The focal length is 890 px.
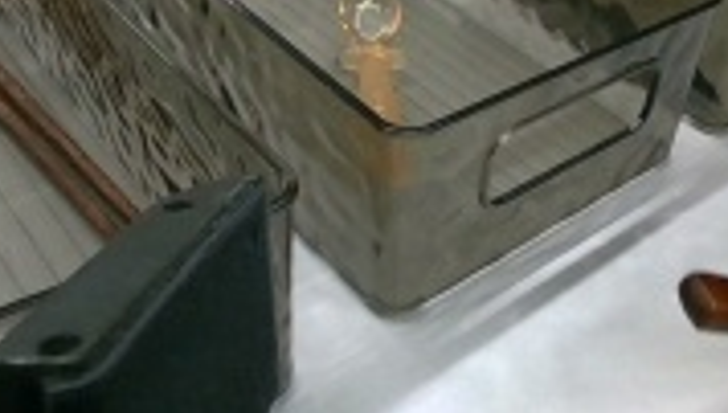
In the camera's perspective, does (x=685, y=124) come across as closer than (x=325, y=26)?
Yes

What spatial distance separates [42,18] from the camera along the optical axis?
0.355 metres

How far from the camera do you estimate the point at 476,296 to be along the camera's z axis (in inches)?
11.68

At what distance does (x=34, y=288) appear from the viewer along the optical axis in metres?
0.295

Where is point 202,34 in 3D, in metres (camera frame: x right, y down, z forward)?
(-0.053, -0.058, 0.313)

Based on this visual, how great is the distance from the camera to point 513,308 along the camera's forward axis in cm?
29.3

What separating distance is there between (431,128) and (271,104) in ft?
0.223

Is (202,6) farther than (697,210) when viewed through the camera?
No

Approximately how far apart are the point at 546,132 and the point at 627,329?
10.3 cm

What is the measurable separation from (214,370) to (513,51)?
340 mm

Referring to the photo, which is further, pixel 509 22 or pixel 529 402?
pixel 509 22

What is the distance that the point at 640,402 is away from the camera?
264 millimetres

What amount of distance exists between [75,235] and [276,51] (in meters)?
0.096

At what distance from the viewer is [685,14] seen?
29.2 centimetres

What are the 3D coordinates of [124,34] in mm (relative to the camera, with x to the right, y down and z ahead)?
(-70, -52, 282)

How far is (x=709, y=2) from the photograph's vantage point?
0.974ft

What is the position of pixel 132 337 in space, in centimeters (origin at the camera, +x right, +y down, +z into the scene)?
(-1.8, 1.0, 7.6)

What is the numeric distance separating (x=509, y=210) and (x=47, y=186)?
159mm

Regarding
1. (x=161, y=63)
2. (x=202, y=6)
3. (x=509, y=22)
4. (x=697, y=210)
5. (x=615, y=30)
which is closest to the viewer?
(x=161, y=63)

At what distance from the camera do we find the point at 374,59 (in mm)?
379

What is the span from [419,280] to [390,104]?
0.344 feet

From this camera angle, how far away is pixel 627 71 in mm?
288

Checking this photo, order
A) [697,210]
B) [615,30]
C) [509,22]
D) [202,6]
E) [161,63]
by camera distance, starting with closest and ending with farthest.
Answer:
[161,63]
[202,6]
[697,210]
[615,30]
[509,22]
